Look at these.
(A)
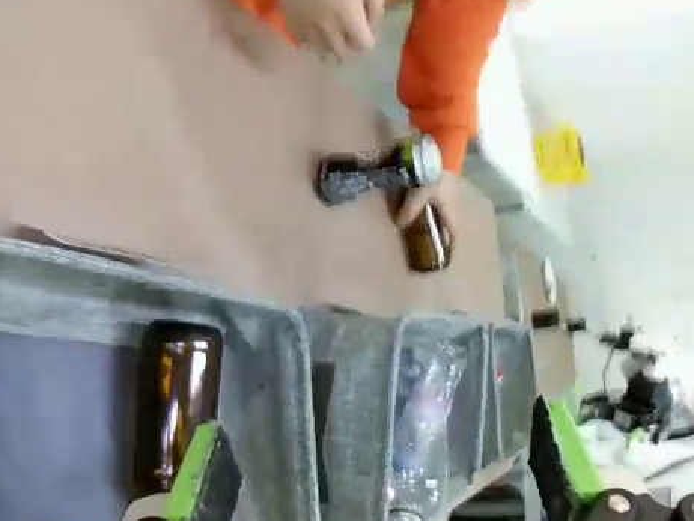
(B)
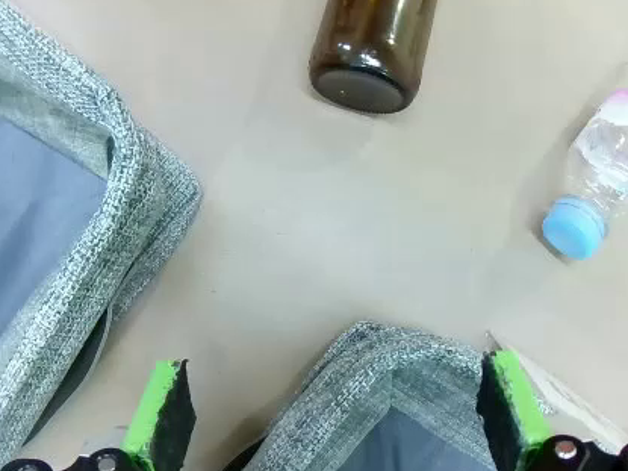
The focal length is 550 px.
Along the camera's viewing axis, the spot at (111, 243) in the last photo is 16.4 cm out.
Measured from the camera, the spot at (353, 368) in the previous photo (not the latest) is 45.5 cm away.
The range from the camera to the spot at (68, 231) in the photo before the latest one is 32.7 cm.
